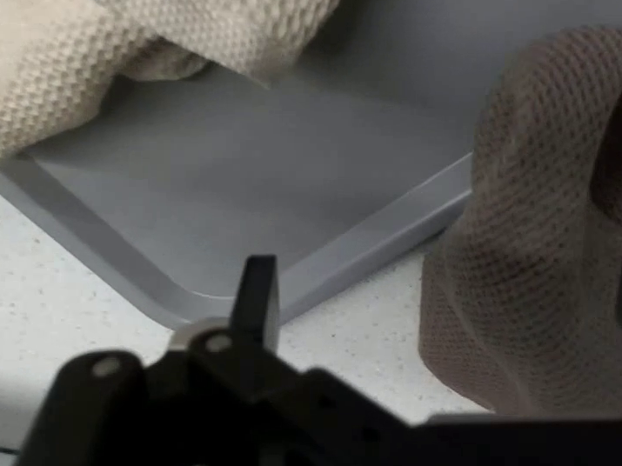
[request] Estimate depth: the spot at (299, 142).
(A) 18 in (B) 12 in (C) 39 in (D) 26 in
[reply] (B) 12 in
[request] What's the depth to the spot at (456, 352)?
(A) 3 in (B) 28 in (C) 13 in (D) 6 in
[reply] (C) 13 in
[request] How much farther off is the spot at (603, 242) than the spot at (169, 372)?
(A) 3 in (B) 6 in
[reply] (B) 6 in
[request] Which sits closer to the camera, the spot at (267, 387) or the spot at (389, 56), in this frame?
(A) the spot at (389, 56) (B) the spot at (267, 387)
[reply] (B) the spot at (267, 387)
